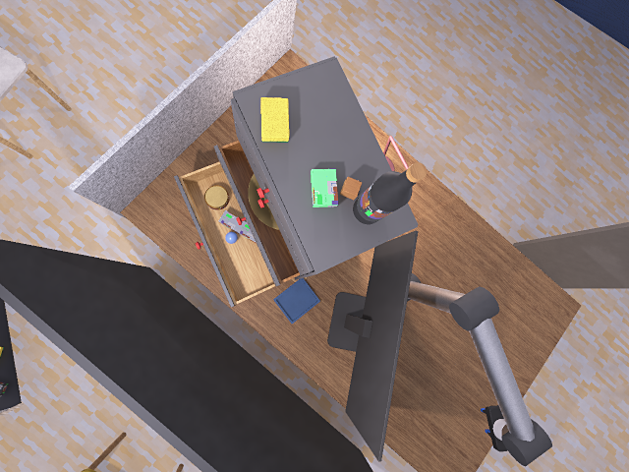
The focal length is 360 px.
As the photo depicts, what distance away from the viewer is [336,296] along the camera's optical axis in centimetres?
143.7

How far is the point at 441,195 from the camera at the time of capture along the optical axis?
62.05 inches

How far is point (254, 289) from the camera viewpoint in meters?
1.280

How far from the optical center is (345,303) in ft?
4.714

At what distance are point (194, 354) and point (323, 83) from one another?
1.074 meters

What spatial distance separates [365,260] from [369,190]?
0.755 m

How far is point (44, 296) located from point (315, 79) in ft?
2.842

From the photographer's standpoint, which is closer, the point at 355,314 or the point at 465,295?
the point at 465,295

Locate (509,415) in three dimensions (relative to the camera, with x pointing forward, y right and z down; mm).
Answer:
(951, 520, 478)

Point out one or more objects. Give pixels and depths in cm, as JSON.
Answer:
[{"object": "cube", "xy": [351, 188], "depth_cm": 85.9}, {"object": "sponge", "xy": [274, 120], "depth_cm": 86.4}, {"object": "monitor", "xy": [377, 335], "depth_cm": 109.2}, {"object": "tray", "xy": [297, 300], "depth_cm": 141.7}]

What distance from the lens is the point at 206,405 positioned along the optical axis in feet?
3.410

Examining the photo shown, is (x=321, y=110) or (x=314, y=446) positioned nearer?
(x=321, y=110)

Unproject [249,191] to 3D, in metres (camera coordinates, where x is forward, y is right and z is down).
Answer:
(1.190, -0.218, -0.149)

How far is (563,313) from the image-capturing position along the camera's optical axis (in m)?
1.576

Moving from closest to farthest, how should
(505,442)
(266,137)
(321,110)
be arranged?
(266,137), (321,110), (505,442)

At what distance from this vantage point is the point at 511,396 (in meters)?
0.935

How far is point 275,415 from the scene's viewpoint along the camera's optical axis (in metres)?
1.488

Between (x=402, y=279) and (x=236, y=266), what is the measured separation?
1.963 feet
